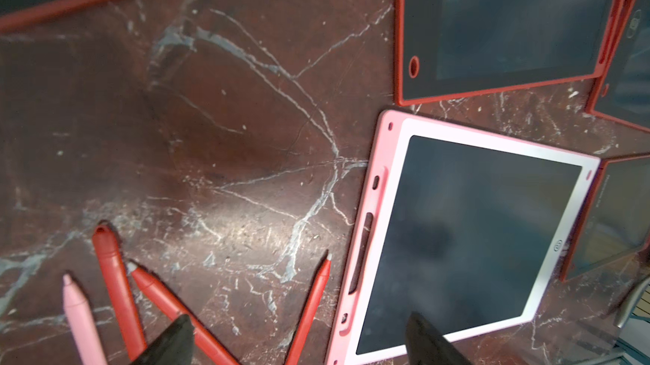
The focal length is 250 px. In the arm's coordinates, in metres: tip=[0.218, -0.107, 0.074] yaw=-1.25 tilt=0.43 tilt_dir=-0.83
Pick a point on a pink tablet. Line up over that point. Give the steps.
Pink tablet: at (386, 140)
Going straight down, the gripper lands at: (259, 243)
Offset right in the image: about 0.082 m
Offset up in the image: about 0.053 m
Image right, in the arm's axes = (cos(yaw), sin(yaw)) = (cos(-1.25), sin(-1.25)) = (0.315, -0.949)
Image up, in the arm's axes = (-sin(yaw), cos(yaw)) = (0.949, 0.315)
Move = offset right * image right + offset up * image up = 0.082 * (0.315, -0.949) + 0.053 * (0.949, 0.315) = (0.076, -0.061) m
Target = tip + move = (0.218, -0.107) + (0.076, -0.061) = (0.294, -0.168) m
Length of the move = sqrt(0.076^2 + (-0.061)^2) = 0.097 m
Lined up before the move (within 0.02 m)? 0.097 >= 0.02, so no
